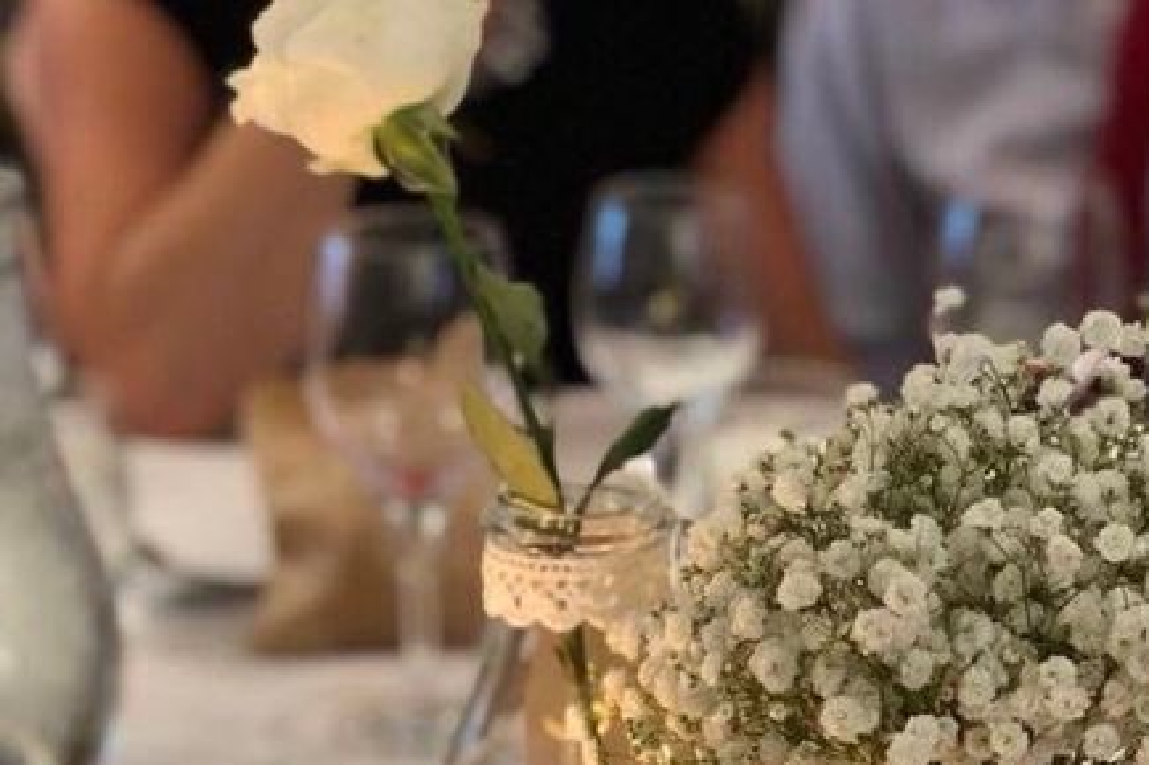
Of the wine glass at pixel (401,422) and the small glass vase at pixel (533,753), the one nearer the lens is the small glass vase.
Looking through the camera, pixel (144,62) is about 203.3 cm away.
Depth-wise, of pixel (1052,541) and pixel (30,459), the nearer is pixel (1052,541).
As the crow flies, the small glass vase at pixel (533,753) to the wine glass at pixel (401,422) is 34.7 cm.
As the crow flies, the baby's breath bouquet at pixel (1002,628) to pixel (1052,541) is 2.2 cm.
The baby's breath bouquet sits 93.3 cm from the camera.
